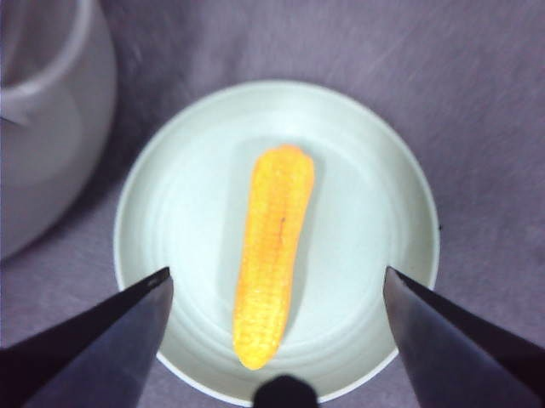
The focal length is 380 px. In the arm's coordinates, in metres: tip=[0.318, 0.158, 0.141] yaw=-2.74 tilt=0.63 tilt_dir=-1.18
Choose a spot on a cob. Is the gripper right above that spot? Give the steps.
Cob: at (273, 255)
Spot straight below the gripper: (276, 287)
Offset right in the picture ≈ -0.002 m
Offset up in the picture ≈ 0.018 m
Picture right, in the arm's axes = (cos(yaw), sin(yaw)) = (cos(-2.74), sin(-2.74)) = (-0.920, -0.391)
Picture up, in the arm's axes = (-sin(yaw), cos(yaw)) = (0.391, -0.920)
Move = offset right × picture right + offset up × picture up = -0.002 × (-0.920, -0.391) + 0.018 × (0.391, -0.920) = (0.009, -0.016) m
New position = tip + move = (0.318, 0.158) + (0.009, -0.016) = (0.327, 0.142) m
Length of the move = √(0.009² + (-0.016)²) = 0.018 m
Lined up (within 0.02 m)? 0.018 < 0.02, so yes
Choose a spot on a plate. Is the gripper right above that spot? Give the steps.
Plate: at (375, 178)
Spot straight below the gripper: (276, 287)
Offset right in the picture ≈ 0.066 m
Offset up in the picture ≈ 0.074 m
Picture right, in the arm's axes = (cos(yaw), sin(yaw)) = (cos(-2.74), sin(-2.74)) = (-0.920, -0.391)
Picture up, in the arm's axes = (-sin(yaw), cos(yaw)) = (0.391, -0.920)
Move = offset right × picture right + offset up × picture up = 0.066 × (-0.920, -0.391) + 0.074 × (0.391, -0.920) = (-0.032, -0.094) m
New position = tip + move = (0.318, 0.158) + (-0.032, -0.094) = (0.286, 0.064) m
Length of the move = √((-0.032)² + (-0.094)²) = 0.099 m
Lined up (within 0.02 m)? 0.099 ≥ 0.02, so no
